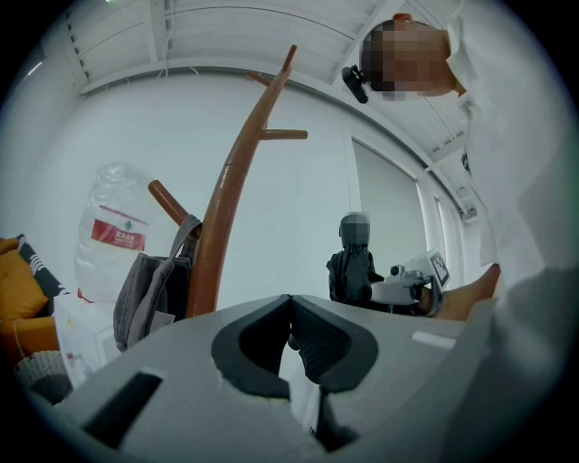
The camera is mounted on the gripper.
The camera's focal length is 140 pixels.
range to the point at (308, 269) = 627 mm
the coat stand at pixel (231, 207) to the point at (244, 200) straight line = 514 mm
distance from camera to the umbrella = no umbrella in this image
